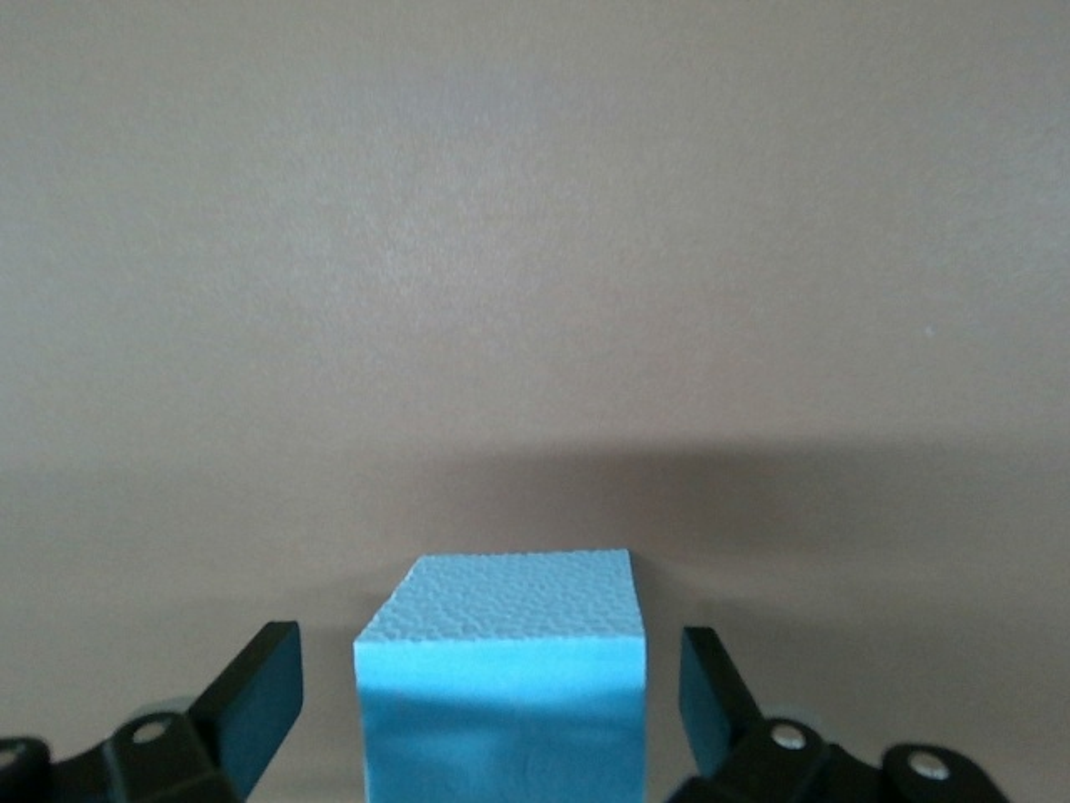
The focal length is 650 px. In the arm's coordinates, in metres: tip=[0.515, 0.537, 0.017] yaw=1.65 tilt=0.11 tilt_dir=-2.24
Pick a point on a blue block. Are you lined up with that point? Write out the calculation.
Blue block: pixel (504, 661)
Going straight down, the gripper lands at: (496, 639)
Error right in the image ≈ 0.007 m
Error up in the image ≈ 0.011 m (measured parallel to the ground, though from here the point appears below the landing spot)
Image right, in the arm's axes = (cos(yaw), sin(yaw)) = (cos(1.65), sin(1.65)) = (-0.079, 0.997)
Image up, in the arm's axes = (-sin(yaw), cos(yaw)) = (-0.997, -0.079)
Move = error right · image right + error up · image up = 0.007 · (-0.079, 0.997) + 0.011 · (-0.997, -0.079) = (-0.012, 0.006) m
Target = tip + move = (0.515, 0.537) + (-0.012, 0.006) = (0.503, 0.543) m
Length of the move = √((-0.012)² + 0.006²) = 0.013 m
Lined up (within 0.02 m)? 0.013 < 0.02, so yes
